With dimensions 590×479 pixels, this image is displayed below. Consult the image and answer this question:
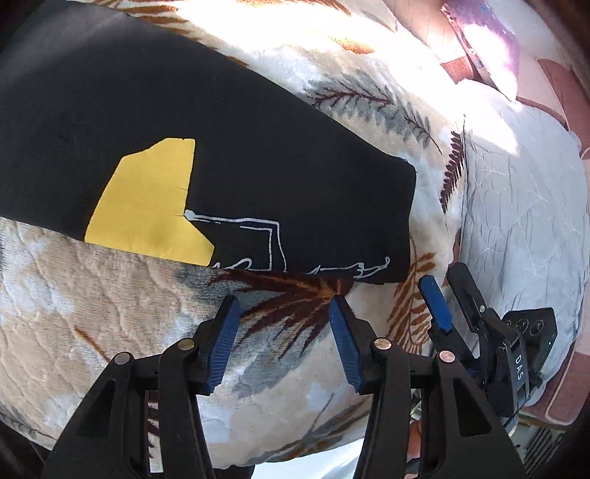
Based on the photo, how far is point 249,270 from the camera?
0.125 metres

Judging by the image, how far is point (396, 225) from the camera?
154 mm

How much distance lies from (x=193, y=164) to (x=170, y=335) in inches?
3.43

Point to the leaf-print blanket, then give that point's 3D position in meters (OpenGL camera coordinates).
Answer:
[111,302], at (-0.086, -0.031, -0.087)

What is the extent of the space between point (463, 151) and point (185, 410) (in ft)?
1.549

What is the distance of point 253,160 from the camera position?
10.8 centimetres

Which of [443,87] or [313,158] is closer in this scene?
[313,158]

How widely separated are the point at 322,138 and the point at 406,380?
12.7 cm

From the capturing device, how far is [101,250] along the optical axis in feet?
0.278

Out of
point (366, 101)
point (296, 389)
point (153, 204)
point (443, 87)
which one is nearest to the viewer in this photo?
point (153, 204)

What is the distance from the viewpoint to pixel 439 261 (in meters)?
0.245

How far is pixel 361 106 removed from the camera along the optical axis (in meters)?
0.160

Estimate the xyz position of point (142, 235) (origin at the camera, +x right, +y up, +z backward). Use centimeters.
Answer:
(-6.3, 0.3, -8.7)

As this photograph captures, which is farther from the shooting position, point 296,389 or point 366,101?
point 366,101

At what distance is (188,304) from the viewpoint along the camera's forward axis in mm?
107

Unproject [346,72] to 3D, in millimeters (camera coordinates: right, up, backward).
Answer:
(54, 146, -151)

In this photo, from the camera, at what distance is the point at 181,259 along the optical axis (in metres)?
0.097

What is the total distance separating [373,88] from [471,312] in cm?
20.6
